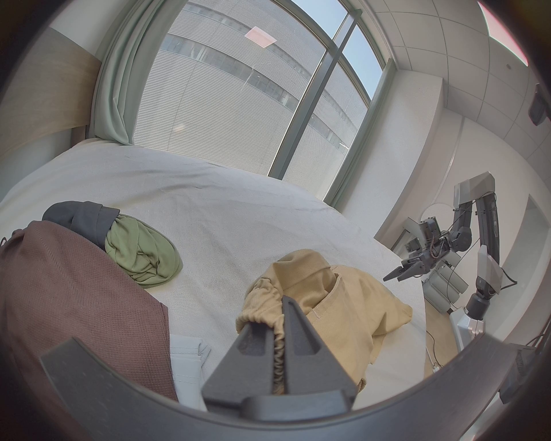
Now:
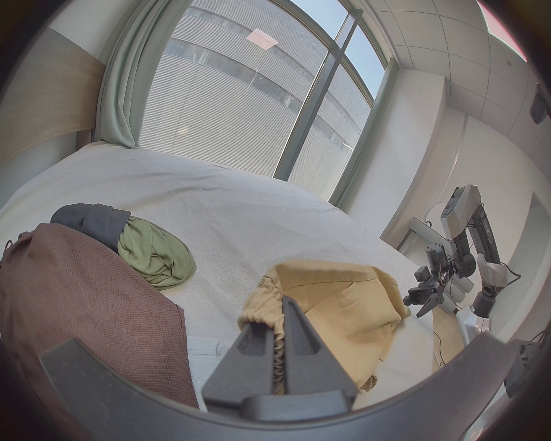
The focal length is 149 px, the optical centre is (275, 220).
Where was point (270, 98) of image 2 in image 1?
[266, 96]
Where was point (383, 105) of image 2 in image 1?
[380, 105]
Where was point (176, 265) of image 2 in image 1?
[162, 263]
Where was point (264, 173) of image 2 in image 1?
[259, 172]
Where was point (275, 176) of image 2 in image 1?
[270, 174]
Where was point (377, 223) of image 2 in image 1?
[372, 223]
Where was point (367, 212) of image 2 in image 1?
[361, 212]
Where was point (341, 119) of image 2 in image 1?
[337, 118]
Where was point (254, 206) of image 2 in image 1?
[246, 204]
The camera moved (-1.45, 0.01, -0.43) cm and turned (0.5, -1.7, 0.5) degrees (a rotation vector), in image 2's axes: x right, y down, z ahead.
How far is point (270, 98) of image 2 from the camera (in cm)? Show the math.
Match in image 1: (266, 96)
Lens distortion: too large to triangulate
Estimated depth ≈ 108.8 cm
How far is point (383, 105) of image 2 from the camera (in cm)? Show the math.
Match in image 1: (380, 105)
Lens distortion: too large to triangulate
Estimated depth ≈ 147.0 cm
